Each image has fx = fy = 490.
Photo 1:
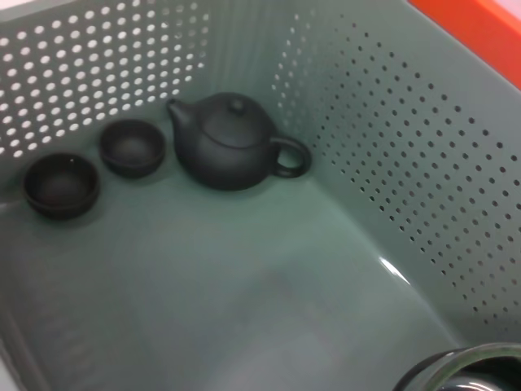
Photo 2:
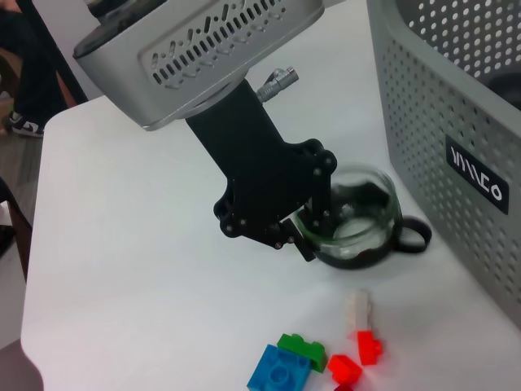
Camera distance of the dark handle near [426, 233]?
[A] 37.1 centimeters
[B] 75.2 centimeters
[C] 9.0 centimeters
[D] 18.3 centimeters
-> A
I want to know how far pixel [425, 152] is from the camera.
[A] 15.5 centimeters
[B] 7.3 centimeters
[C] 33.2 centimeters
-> C
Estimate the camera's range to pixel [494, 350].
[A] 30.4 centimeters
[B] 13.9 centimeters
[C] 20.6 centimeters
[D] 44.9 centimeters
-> A
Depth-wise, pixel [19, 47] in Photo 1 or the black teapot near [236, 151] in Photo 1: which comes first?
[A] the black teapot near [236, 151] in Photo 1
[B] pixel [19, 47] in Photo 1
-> B
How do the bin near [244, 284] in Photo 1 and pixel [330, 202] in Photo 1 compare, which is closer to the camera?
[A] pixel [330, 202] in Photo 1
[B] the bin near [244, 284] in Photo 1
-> B
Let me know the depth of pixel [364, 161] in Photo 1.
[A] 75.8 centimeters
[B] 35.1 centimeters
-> B
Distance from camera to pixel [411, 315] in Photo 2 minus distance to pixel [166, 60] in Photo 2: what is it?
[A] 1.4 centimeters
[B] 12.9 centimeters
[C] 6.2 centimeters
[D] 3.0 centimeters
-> B
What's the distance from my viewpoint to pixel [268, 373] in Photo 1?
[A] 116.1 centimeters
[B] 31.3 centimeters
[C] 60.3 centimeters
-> B
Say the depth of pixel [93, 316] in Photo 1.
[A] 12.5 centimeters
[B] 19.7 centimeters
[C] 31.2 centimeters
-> C
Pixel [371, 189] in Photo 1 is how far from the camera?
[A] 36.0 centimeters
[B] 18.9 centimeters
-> A
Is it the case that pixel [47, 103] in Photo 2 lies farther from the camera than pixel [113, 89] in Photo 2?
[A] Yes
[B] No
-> A
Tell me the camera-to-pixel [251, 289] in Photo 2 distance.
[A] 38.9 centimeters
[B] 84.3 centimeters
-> A
